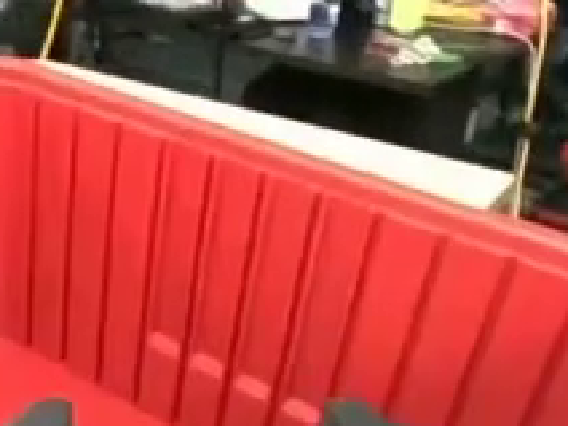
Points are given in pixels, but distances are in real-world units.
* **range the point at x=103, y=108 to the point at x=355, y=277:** 18.2 cm
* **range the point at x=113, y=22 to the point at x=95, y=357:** 185.0 cm
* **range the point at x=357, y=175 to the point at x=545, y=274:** 10.4 cm
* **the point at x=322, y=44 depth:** 219.2 cm
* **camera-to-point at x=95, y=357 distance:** 58.2 cm
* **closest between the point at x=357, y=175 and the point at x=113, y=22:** The point at x=357, y=175
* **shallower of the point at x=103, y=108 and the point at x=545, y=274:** The point at x=545, y=274
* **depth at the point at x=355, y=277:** 46.7 cm
